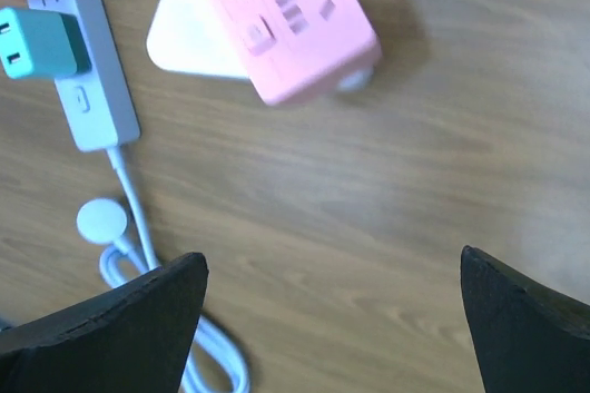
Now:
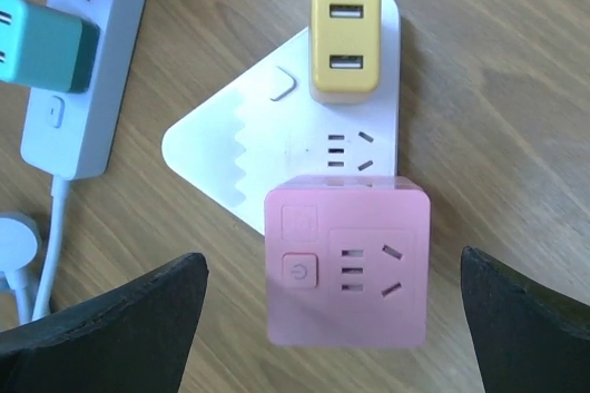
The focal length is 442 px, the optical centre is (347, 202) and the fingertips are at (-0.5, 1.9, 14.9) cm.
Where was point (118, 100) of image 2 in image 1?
[120, 70]
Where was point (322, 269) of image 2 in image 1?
[270, 24]
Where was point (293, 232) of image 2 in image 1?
[236, 9]
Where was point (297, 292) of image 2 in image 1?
[264, 52]
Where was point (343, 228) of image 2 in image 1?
out of view
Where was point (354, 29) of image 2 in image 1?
out of view
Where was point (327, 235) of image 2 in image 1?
out of view
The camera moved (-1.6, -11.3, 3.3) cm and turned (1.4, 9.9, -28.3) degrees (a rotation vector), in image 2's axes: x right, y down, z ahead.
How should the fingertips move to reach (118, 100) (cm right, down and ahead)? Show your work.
In image 1: (120, 70)
Lens distortion: small
With the camera's turn undone = (120, 70) rotated by (-1.4, -9.9, 28.3) degrees = (119, -49)
Shift in y = -49 - 100 = -149 px
Pixels from centre = -49 - 202 = -251 px
Depth = (focal length * move down - pixels from centre * move ahead) / shift = (442 * (-11.3) - (-251) * 3.3) / (-149) = (-4994.6 - (-828.3)) / (-149) = -4166.3 / (-149) = 28.0 cm
Right of the camera ~ -14.7 cm
Down from the camera ~ -6.5 cm
Offset = (right, down, depth) - fingertips = (-14.7, -6.5, 28.0) - (-0.5, 1.9, 14.9) = (-14.2, -8.4, 13.1) cm
If I closed now, would that point be between the fingertips? no
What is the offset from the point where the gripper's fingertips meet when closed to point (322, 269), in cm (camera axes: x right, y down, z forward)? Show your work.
In image 1: (270, 24)
Lens distortion: small
With the camera's turn undone = (270, 24) rotated by (-1.4, -9.9, 28.3) degrees = (287, -3)
Shift in y = -3 - 269 = -272 px
Pixels from centre = -3 - 202 = -205 px
Depth = (focal length * move down - pixels from centre * move ahead) / shift = (442 * (-11.3) - (-205) * 3.3) / (-272) = (-4994.6 - (-676.5)) / (-272) = -4318.1 / (-272) = 15.9 cm
Right of the camera = (x - centre x) * depth / focal length = (322 - 347) * 15.9 / 442 = -0.9 cm
Down from the camera = (y - centre y) * depth / focal length = (269 - 202) * 15.9 / 442 = 2.4 cm
Offset = (right, down, depth) - fingertips = (-0.9, 2.4, 15.9) - (-0.5, 1.9, 14.9) = (-0.4, 0.5, 1.0) cm
If I closed now, would that point be between the fingertips? yes
